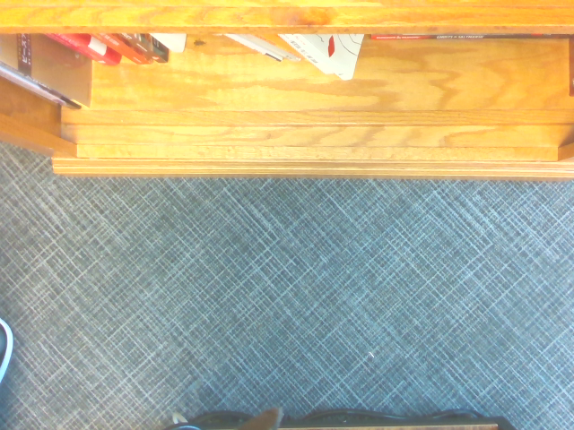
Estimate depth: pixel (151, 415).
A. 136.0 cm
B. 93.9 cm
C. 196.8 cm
B
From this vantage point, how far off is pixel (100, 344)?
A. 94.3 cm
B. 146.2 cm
A
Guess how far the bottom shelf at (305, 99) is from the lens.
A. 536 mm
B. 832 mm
B
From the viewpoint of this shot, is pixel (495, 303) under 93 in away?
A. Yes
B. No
A
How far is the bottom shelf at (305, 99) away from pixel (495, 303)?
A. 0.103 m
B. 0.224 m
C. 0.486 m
C
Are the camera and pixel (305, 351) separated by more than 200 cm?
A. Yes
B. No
B
